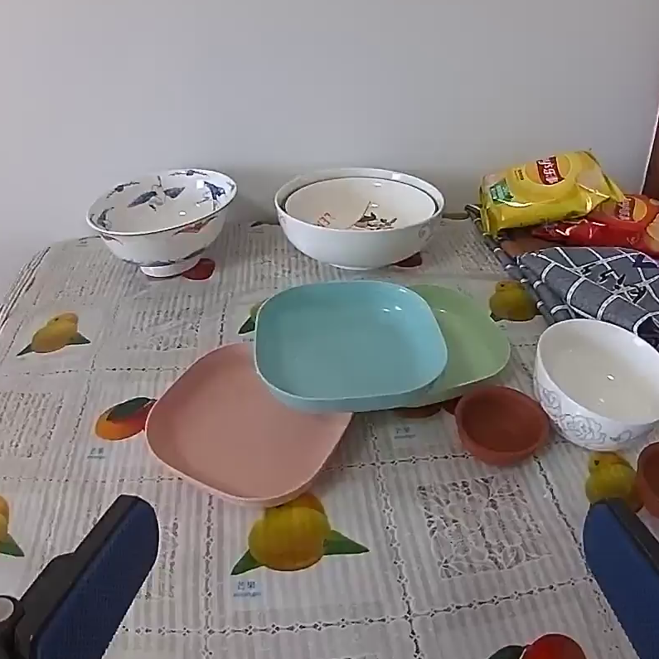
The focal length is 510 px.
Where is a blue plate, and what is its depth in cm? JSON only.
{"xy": [350, 344], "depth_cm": 41.3}
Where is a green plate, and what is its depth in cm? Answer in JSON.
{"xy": [477, 340], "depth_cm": 47.2}
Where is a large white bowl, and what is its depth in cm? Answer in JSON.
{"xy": [358, 215], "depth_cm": 64.6}
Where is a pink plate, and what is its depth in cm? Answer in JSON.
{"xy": [240, 435], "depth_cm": 37.5}
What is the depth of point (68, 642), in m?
0.063
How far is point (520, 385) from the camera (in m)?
0.440
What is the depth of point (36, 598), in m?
0.064
